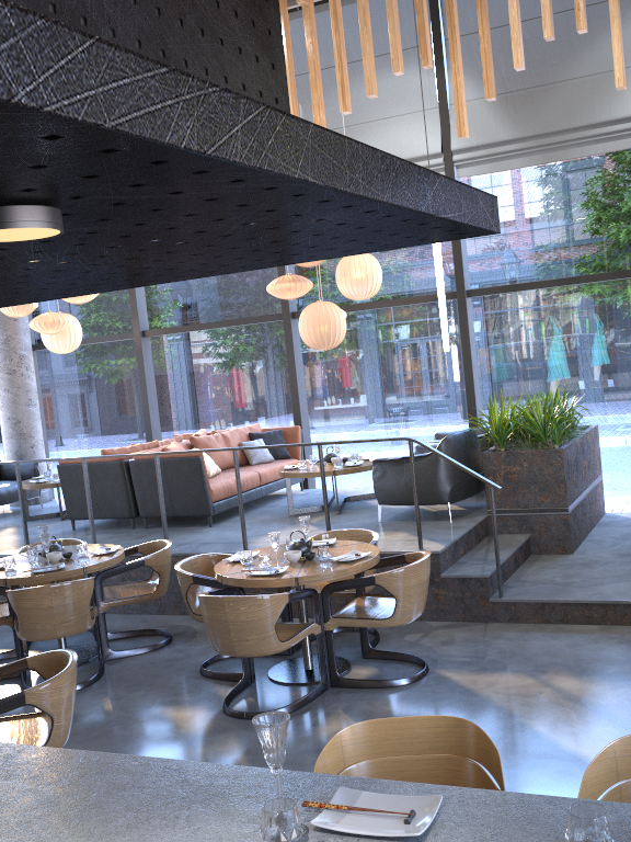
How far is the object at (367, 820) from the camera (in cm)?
205.2
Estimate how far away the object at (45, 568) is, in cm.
688.4
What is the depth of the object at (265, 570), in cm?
607.2
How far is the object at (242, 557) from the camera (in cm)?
656.6
